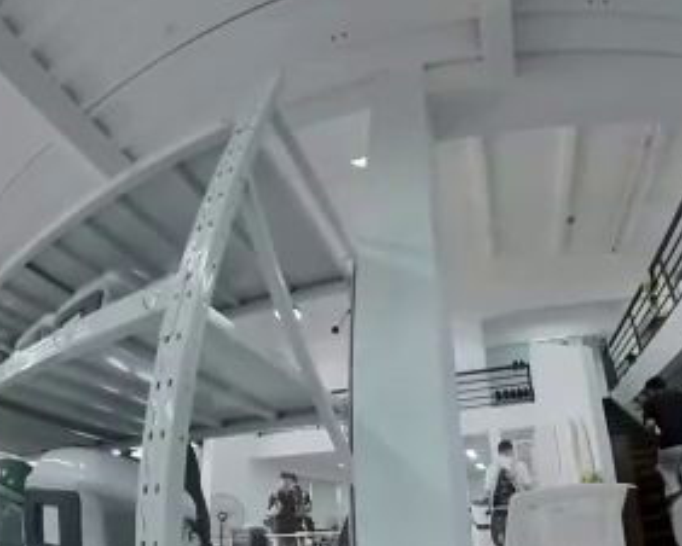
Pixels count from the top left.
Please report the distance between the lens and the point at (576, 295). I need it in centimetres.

508.7

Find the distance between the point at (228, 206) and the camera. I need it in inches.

23.9

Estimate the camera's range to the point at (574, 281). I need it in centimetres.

521.9

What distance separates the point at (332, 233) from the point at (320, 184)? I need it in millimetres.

160

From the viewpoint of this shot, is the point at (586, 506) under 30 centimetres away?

No.

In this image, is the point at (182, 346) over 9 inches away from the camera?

Yes.

